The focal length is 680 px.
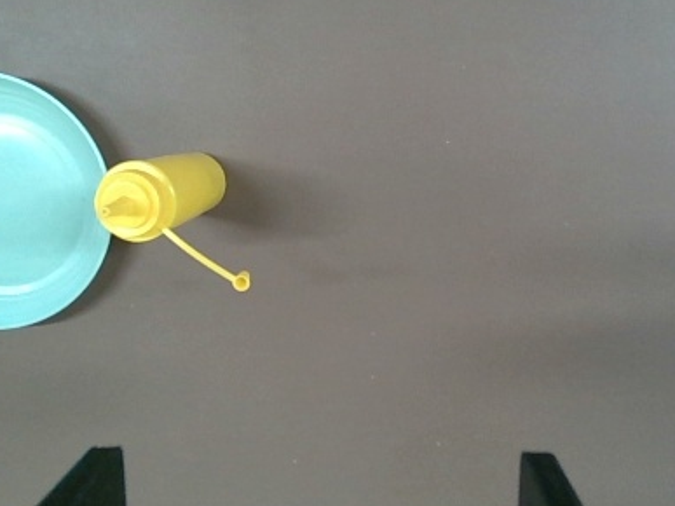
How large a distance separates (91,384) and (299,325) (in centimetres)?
18.2

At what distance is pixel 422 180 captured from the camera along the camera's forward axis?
522 mm

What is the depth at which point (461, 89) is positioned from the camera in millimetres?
507

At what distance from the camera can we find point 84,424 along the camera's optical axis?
584 millimetres

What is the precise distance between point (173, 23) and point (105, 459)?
1.414ft

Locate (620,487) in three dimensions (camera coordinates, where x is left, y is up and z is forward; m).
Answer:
(-0.239, -0.198, 0.566)

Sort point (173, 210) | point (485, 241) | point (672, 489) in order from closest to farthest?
point (173, 210), point (485, 241), point (672, 489)

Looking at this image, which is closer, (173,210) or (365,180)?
(173,210)

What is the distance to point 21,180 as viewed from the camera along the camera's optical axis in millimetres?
539

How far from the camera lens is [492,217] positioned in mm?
525

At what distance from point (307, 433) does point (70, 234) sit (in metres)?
0.251

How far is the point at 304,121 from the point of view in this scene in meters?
0.519

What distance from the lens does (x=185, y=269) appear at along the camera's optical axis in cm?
55.0

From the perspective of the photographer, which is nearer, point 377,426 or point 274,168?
point 274,168

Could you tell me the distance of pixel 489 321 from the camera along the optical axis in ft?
1.781

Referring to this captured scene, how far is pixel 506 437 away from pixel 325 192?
253 millimetres

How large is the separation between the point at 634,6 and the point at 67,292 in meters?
0.487

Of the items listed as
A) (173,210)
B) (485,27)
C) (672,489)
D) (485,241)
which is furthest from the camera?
(672,489)

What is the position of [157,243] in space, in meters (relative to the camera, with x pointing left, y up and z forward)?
(0.143, 0.008, 0.547)

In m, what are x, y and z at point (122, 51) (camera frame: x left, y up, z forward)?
(0.164, 0.155, 0.518)

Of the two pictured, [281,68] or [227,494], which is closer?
[281,68]

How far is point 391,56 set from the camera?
506mm

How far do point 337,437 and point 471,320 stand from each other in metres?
0.149
